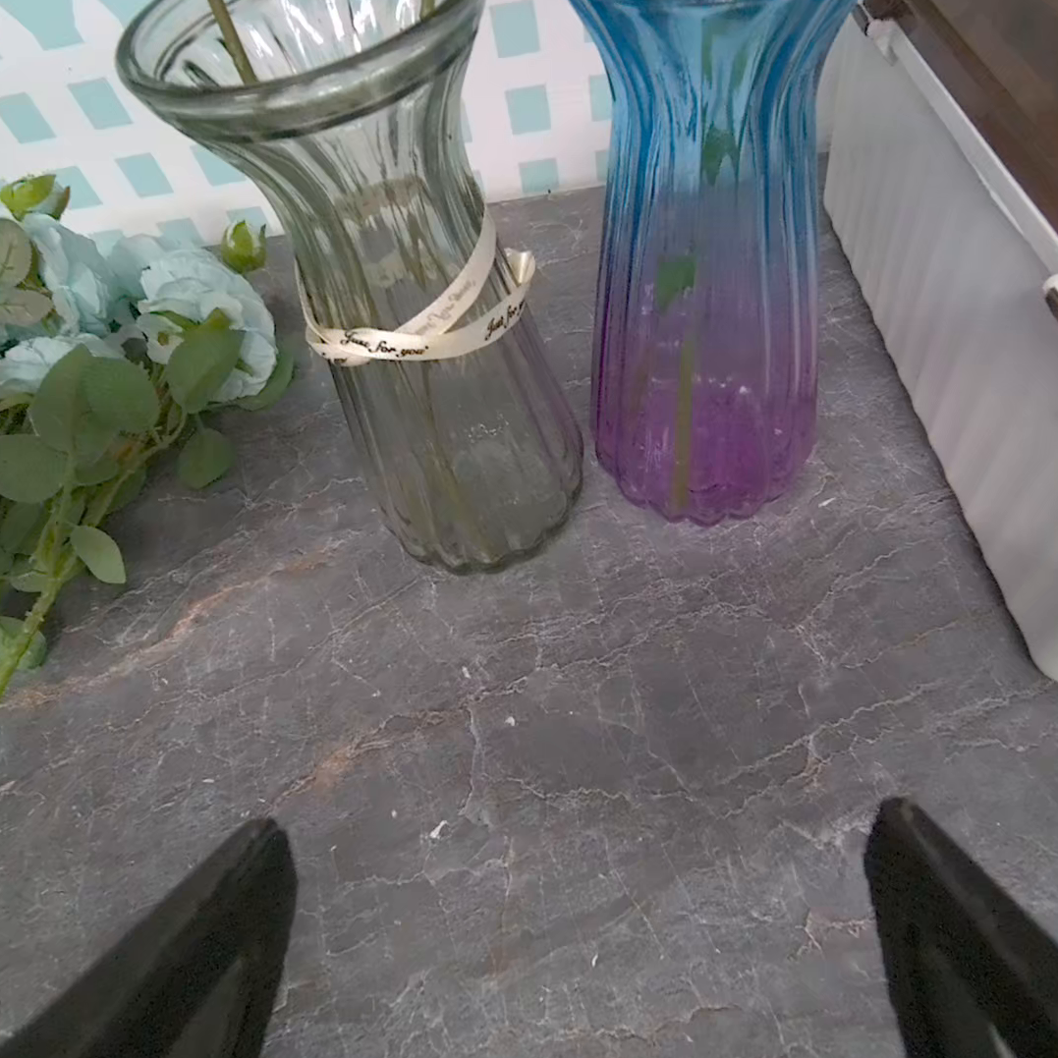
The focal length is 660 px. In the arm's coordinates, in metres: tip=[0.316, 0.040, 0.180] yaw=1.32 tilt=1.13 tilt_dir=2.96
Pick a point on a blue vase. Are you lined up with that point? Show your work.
Blue vase: pixel (710, 8)
Going straight down, the gripper lands at: (637, 975)
Error right in the picture ~ 0.038 m
Error up in the picture ~ 0.163 m
Picture right, in the arm's axes = (cos(yaw), sin(yaw)) = (cos(1.32), sin(1.32)) = (0.248, 0.969)
Picture up, in the arm's axes = (-sin(yaw), cos(yaw)) = (-0.969, 0.248)
Move = error right * picture right + error up * picture up = 0.038 * (0.248, 0.969) + 0.163 * (-0.969, 0.248) = (-0.149, 0.077) m
New position = tip + move = (0.316, 0.040) + (-0.149, 0.077) = (0.167, 0.117) m
Length of the move = sqrt((-0.149)**2 + 0.077**2) = 0.168 m
Lined up (within 0.02 m)? 0.168 >= 0.02, so no
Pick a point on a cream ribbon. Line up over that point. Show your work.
Cream ribbon: pixel (421, 339)
Going straight down, the gripper lands at: (637, 975)
Error right in the picture ~ -0.056 m
Error up in the picture ~ 0.154 m
Picture right, in the arm's axes = (cos(yaw), sin(yaw)) = (cos(1.32), sin(1.32)) = (0.248, 0.969)
Picture up, in the arm's axes = (-sin(yaw), cos(yaw)) = (-0.969, 0.248)
Move = error right * picture right + error up * picture up = -0.056 * (0.248, 0.969) + 0.154 * (-0.969, 0.248) = (-0.163, -0.016) m
New position = tip + move = (0.316, 0.040) + (-0.163, -0.016) = (0.153, 0.024) m
Length of the move = sqrt((-0.163)**2 + (-0.016)**2) = 0.164 m
Already lined up (within 0.02 m)? 0.164 >= 0.02, so no
